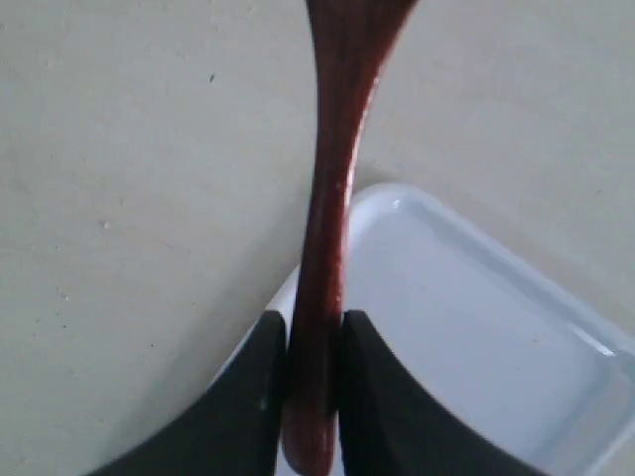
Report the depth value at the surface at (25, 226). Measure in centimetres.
28.3
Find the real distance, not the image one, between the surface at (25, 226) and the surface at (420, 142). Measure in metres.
0.229
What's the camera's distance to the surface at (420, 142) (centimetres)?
27.0
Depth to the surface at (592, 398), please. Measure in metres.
0.273
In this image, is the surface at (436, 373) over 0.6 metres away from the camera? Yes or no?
no
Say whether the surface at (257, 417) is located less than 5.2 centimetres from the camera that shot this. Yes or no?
no
